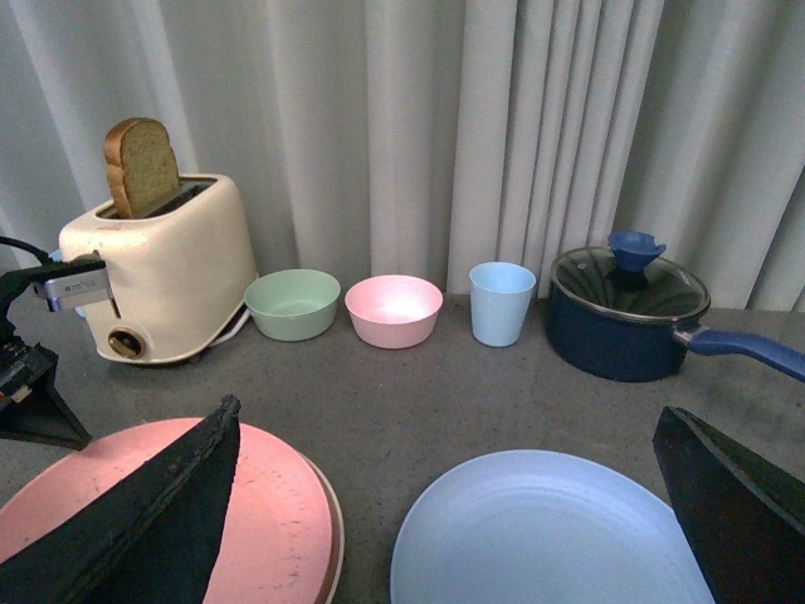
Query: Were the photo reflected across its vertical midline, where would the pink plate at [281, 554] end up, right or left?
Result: right
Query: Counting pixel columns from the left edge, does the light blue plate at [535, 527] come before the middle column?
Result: no
